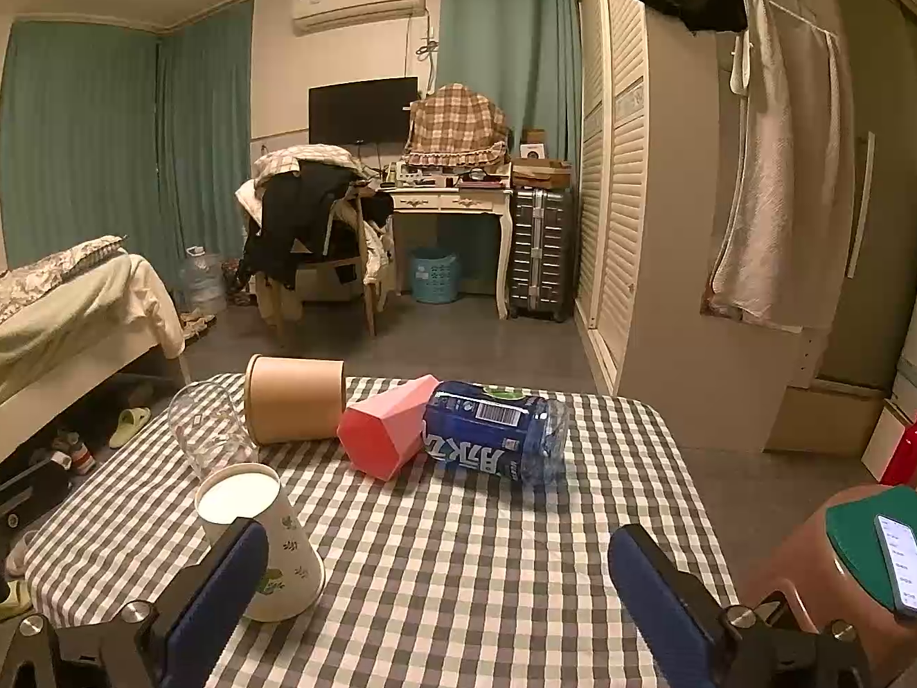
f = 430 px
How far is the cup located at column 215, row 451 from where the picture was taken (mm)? 318 mm
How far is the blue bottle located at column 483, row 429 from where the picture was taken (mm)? 321 mm
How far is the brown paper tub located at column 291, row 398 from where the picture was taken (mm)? 354 mm
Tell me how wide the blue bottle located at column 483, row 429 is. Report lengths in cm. 6.7 cm
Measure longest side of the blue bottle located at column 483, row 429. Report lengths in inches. 4.4 in
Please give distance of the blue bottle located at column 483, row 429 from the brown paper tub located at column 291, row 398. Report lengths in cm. 16.6 cm
